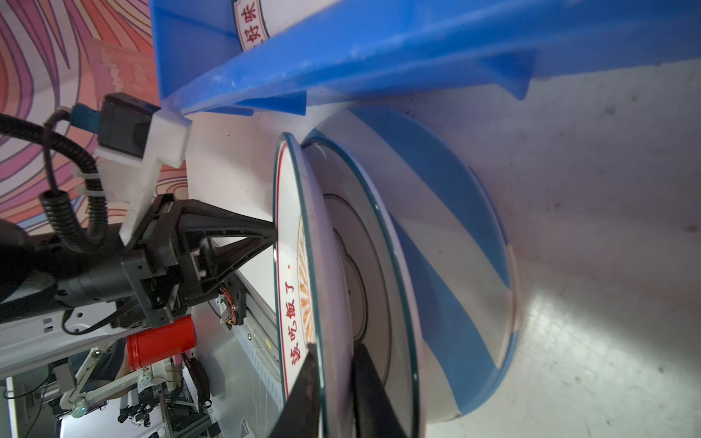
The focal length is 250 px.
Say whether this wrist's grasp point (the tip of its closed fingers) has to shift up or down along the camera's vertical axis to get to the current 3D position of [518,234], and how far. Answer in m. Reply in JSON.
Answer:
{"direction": "up", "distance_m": 0.044}

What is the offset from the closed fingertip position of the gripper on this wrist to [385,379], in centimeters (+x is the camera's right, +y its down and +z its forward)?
(2.4, 2.0, 2.0)

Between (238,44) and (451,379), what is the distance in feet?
1.007

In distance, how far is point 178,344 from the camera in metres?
0.721

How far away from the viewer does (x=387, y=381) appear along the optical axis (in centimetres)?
11.3

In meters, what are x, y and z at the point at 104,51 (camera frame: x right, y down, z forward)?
(-0.471, -0.318, 0.497)

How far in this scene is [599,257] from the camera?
95 millimetres

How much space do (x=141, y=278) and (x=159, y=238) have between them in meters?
0.028

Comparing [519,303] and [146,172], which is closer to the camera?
[519,303]

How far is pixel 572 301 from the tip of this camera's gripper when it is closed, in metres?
0.102

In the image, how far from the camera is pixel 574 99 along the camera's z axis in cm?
9.3

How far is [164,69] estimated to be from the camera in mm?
210

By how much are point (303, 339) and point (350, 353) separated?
0.096 metres

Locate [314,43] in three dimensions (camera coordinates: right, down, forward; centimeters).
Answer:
(-0.6, -4.0, 6.0)

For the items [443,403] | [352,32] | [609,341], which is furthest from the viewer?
[443,403]

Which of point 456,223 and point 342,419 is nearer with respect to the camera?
point 342,419

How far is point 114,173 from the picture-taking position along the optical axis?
6.46 inches

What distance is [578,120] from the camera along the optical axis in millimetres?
93

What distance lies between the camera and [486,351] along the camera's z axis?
120mm

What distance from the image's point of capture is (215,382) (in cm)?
62.1

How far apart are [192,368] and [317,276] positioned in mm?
847

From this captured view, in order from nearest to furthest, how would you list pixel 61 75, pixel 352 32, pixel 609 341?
pixel 352 32 < pixel 609 341 < pixel 61 75

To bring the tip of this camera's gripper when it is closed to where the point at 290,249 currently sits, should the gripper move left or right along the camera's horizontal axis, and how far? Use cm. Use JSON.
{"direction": "left", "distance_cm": 3.4}

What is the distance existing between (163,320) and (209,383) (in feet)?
2.121

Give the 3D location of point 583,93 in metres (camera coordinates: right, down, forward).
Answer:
(0.092, -0.044, 0.091)

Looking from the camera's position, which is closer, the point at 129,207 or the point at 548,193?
the point at 548,193

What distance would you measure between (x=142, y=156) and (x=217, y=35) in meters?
0.138
